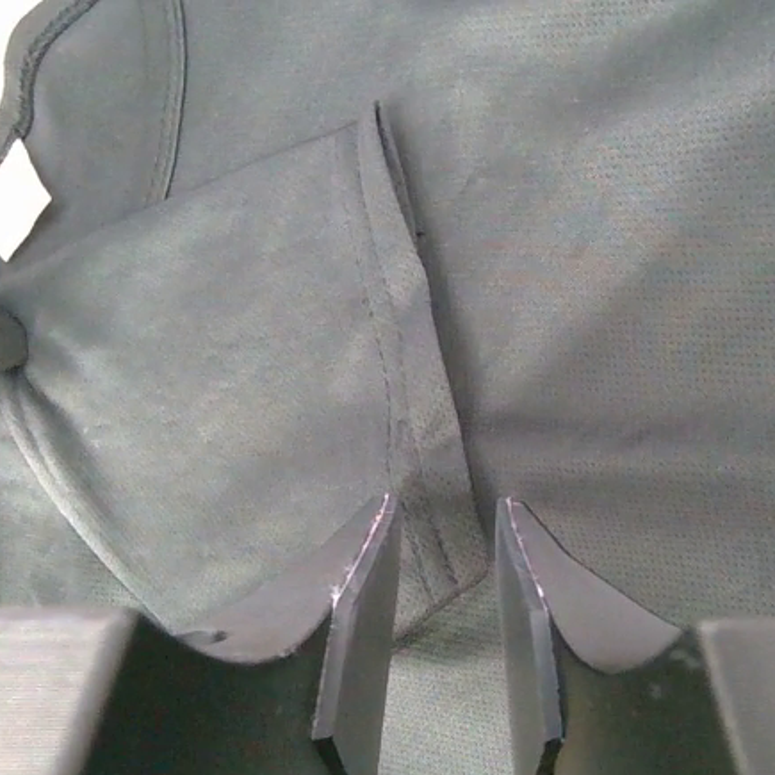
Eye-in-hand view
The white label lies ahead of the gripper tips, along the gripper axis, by 11.0 centimeters.
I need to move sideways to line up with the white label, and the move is 13.9 centimeters to the left.
